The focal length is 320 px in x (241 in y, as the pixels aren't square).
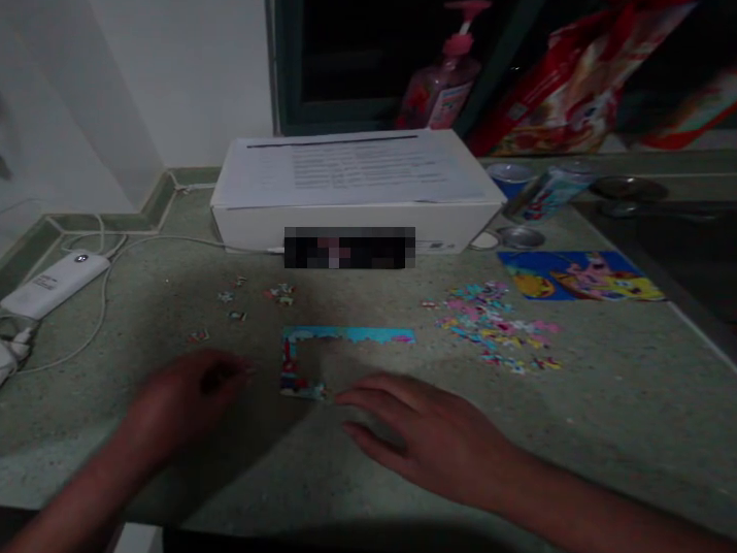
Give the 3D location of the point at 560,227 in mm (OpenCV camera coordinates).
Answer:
(266, -99, 599)

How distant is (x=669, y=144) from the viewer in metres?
0.69

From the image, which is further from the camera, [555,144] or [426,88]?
[555,144]

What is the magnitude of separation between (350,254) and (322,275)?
0.06 meters

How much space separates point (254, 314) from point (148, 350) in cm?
14.4

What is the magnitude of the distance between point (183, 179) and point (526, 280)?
1.974ft

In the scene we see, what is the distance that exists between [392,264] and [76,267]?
1.493 feet

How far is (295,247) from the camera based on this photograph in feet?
1.47

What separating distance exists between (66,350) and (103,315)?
0.229 feet

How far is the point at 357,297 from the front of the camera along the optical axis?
445 mm

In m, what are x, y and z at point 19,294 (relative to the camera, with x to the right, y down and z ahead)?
(-0.468, 0.039, 0.312)

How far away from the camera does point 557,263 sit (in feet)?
1.78

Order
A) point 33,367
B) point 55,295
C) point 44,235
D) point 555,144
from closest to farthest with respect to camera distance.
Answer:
point 33,367
point 55,295
point 44,235
point 555,144

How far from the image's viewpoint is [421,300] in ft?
1.51

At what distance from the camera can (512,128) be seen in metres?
0.60

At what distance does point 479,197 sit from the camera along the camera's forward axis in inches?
16.83

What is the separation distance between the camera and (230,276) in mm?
429

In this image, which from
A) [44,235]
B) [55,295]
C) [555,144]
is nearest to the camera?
[55,295]

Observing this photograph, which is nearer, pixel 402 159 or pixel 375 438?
pixel 375 438

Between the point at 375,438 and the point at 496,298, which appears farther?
the point at 496,298

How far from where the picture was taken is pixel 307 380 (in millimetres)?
358

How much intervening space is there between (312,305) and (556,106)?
513 millimetres

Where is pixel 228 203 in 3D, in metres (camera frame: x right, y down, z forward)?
(-0.171, -0.123, 0.367)
